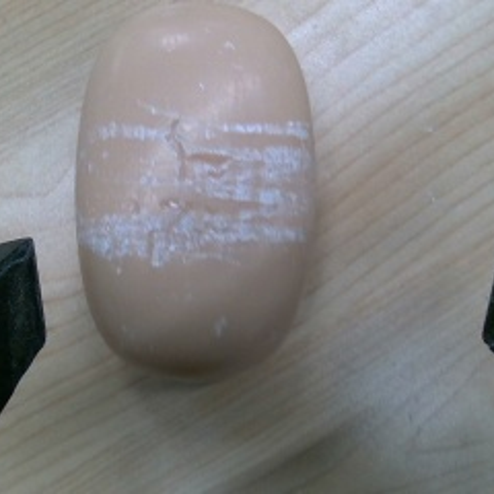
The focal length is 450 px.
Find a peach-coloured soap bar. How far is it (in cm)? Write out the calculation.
Location: (196, 194)
Edges: (77, 187), (313, 187)
Size in the image = 313 - 77 = 236 px
Real size ≈ 5.4 cm
Distance = focal length · real size / size in the image = 450 · 5.4 / 236 = 10.3 cm
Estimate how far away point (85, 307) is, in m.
0.129
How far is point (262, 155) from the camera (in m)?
0.098
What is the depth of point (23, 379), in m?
0.131
